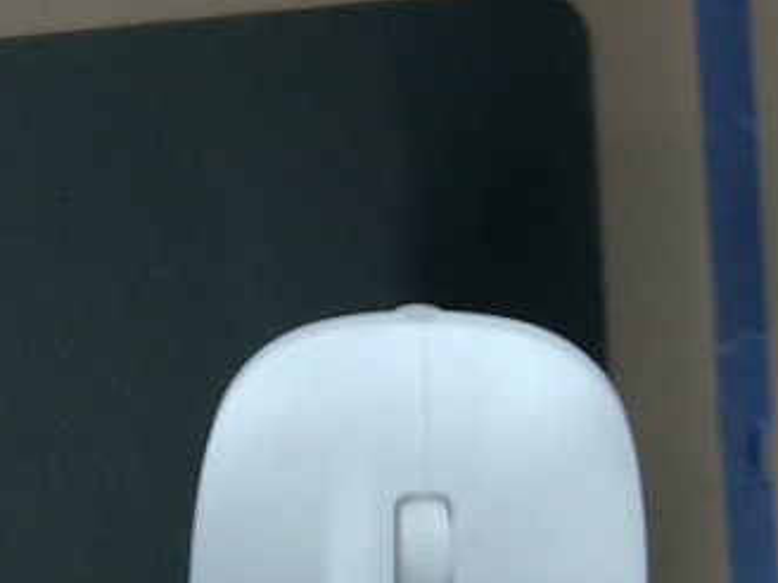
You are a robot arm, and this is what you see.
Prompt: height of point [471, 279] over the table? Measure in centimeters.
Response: It's 0.0cm up.

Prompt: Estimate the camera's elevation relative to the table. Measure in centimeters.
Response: It's 20.2cm up.

